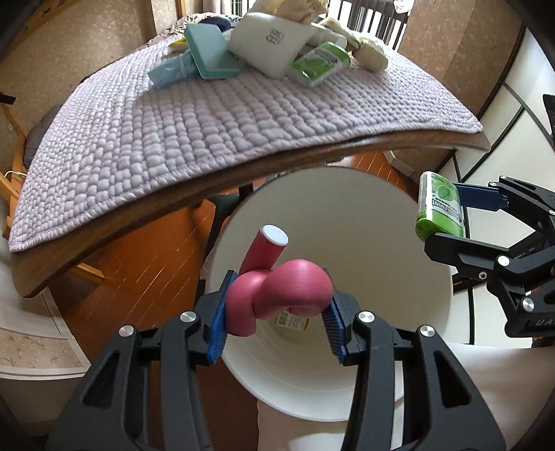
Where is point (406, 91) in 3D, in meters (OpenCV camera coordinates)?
(0.189, -0.195, 0.217)

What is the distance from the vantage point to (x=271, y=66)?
0.175 m

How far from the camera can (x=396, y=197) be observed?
24.9 centimetres

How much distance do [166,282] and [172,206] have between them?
1.180 meters

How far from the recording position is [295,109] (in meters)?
0.164

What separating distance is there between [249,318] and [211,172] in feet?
0.305

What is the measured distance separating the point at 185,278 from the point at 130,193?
3.728ft

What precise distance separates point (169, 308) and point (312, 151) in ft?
3.982

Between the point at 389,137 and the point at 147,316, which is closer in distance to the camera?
the point at 389,137

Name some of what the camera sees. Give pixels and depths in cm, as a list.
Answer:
- pink twisted tube [281, 291]: 8.3 cm

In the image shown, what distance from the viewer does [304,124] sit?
155mm

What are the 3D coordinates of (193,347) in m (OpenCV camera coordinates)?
(-0.028, 0.042, 0.062)

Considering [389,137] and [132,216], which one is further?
[389,137]

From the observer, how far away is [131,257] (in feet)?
3.726

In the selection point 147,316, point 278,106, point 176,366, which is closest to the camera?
point 176,366

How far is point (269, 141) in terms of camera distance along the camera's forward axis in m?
0.144

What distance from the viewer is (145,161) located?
13.3 cm

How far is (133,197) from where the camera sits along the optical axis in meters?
0.121
